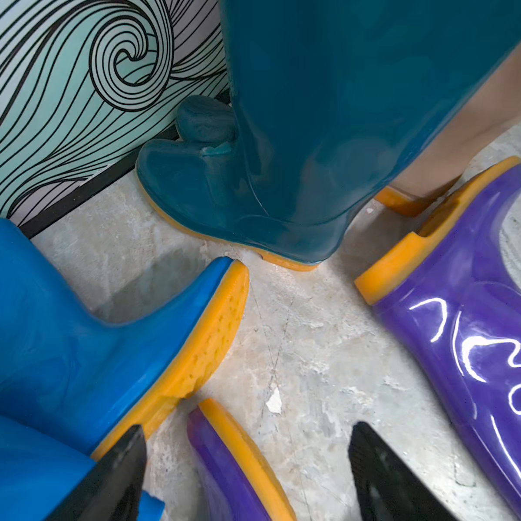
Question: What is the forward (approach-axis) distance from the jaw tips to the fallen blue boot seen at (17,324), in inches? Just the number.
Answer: 5.7

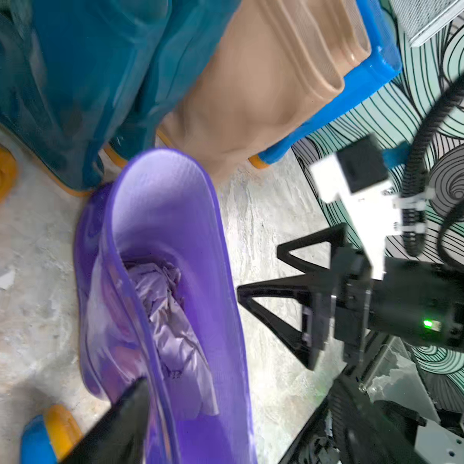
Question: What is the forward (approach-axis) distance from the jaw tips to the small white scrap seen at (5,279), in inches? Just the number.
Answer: 6.8

